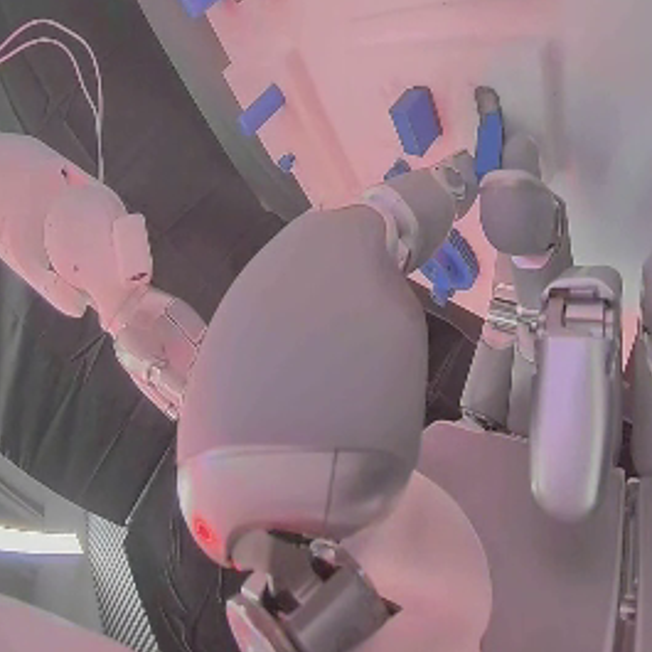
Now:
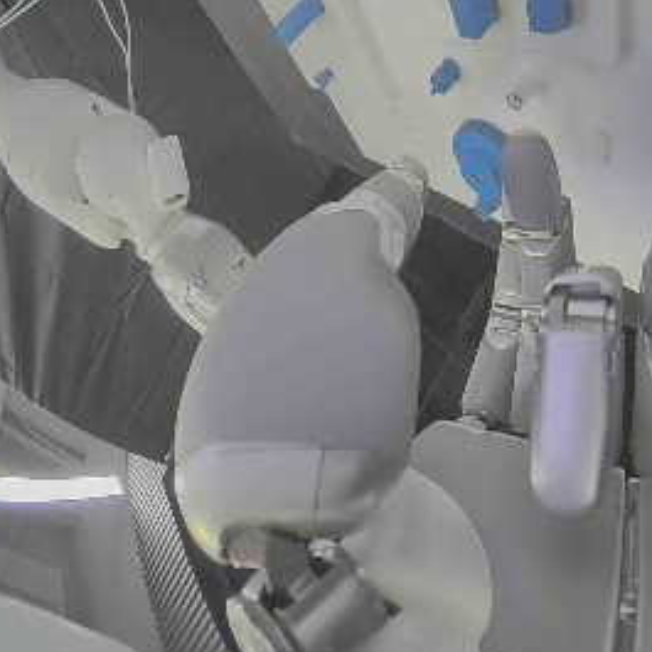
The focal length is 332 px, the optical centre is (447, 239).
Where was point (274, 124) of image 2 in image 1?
[243, 186]
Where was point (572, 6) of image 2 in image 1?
[505, 129]
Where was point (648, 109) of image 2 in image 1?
[582, 218]
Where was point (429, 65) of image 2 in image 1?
[383, 164]
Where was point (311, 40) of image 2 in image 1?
[274, 128]
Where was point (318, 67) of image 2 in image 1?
[282, 151]
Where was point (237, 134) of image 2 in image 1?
[206, 194]
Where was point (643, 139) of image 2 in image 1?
[579, 243]
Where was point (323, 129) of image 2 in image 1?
[289, 203]
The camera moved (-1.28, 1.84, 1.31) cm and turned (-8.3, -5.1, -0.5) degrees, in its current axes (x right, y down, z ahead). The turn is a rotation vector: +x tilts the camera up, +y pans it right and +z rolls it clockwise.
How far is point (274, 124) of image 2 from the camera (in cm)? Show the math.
In image 1: (243, 186)
Lens distortion: too large to triangulate
Depth by eye ≈ 119.6 cm
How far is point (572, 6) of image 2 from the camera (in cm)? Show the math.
In image 1: (505, 129)
Lens distortion: too large to triangulate
Depth by eye ≈ 11.7 cm
